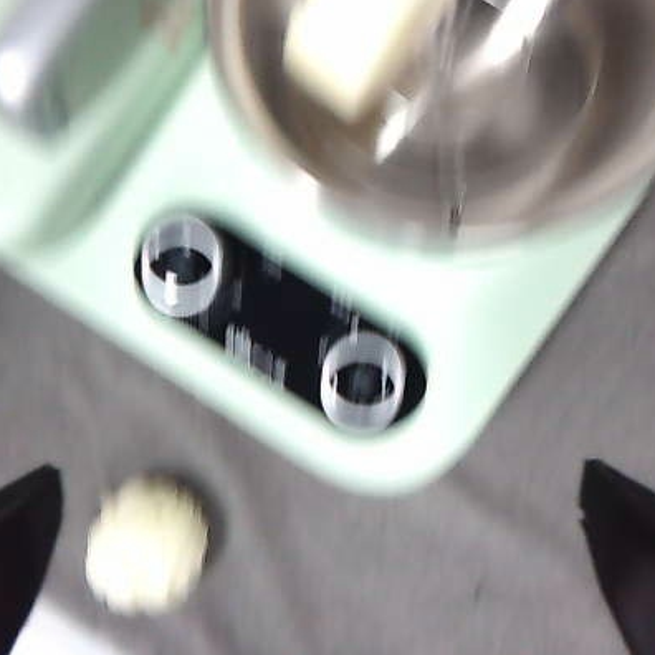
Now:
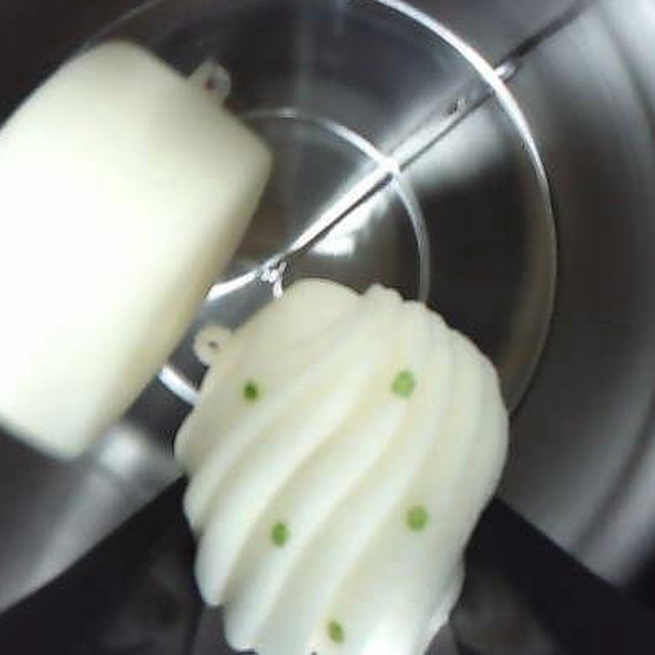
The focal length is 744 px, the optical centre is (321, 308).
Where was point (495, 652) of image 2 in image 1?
on the gripper
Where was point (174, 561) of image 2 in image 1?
on the gripper
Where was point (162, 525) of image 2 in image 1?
on the gripper
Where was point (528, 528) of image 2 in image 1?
on the gripper
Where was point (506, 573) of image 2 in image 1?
on the gripper
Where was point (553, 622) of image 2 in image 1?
on the gripper
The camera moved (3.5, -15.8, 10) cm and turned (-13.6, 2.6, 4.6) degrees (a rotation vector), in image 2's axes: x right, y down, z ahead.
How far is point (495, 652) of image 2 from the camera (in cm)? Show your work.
Match in image 1: it moves with the camera, so can't triangulate
Depth by eye ≈ 9.2 cm
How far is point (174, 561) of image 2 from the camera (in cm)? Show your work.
Match in image 1: it moves with the camera, so can't triangulate
Depth by eye ≈ 9.7 cm
